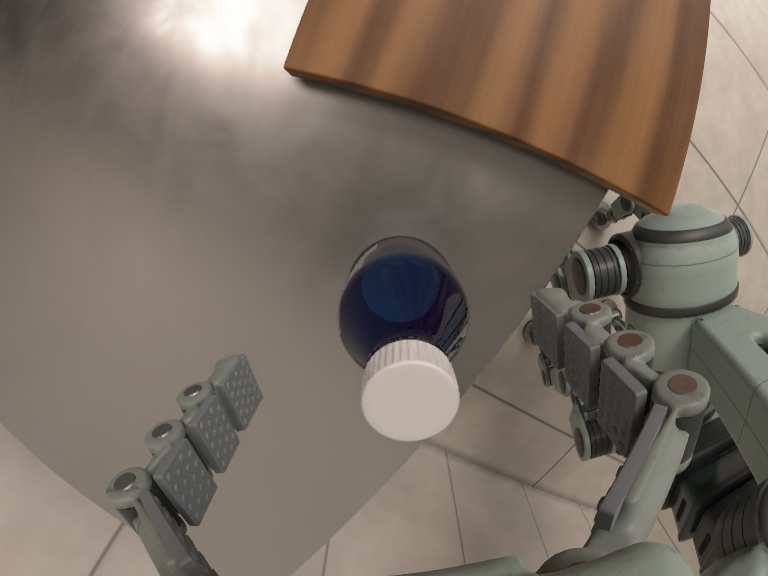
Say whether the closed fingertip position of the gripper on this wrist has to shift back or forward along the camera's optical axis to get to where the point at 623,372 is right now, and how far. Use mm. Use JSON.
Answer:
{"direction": "back", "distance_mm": 67}

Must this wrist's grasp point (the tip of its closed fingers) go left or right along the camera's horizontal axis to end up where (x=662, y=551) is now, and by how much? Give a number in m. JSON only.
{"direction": "right", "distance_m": 0.030}

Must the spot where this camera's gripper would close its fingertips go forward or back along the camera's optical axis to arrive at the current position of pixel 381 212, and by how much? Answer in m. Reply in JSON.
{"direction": "forward", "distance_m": 0.080}

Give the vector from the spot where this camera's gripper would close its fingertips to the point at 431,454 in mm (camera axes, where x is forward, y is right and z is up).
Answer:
(1160, 173, -588)

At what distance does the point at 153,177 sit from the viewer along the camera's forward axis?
0.725 ft

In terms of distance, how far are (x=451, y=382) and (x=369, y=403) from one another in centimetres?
2.7

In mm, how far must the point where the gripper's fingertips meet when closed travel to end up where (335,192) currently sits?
117

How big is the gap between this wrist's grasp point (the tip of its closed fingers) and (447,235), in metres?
0.108

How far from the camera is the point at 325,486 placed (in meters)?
0.295

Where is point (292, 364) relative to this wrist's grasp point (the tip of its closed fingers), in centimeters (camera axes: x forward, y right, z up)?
(11.2, -6.6, -2.9)

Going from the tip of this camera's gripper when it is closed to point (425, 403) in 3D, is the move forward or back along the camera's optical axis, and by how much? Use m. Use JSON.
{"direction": "back", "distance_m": 0.031}

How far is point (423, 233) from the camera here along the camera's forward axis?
0.758ft

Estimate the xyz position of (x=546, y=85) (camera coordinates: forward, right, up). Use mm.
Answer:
(184, 93, 116)

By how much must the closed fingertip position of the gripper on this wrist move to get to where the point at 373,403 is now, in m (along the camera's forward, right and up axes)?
(-0.031, -0.005, -0.012)

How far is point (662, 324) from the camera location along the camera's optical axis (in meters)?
0.526

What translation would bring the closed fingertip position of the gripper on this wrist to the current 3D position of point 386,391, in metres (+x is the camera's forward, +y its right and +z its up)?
(-0.032, -0.001, -0.008)

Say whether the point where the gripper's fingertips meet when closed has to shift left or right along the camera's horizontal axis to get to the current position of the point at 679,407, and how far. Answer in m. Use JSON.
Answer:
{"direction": "right", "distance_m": 0.062}

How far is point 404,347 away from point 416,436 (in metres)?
0.031

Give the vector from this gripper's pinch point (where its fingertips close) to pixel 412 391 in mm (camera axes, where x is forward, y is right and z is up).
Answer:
(-32, 7, -8)

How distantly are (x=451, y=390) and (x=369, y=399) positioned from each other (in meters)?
0.026
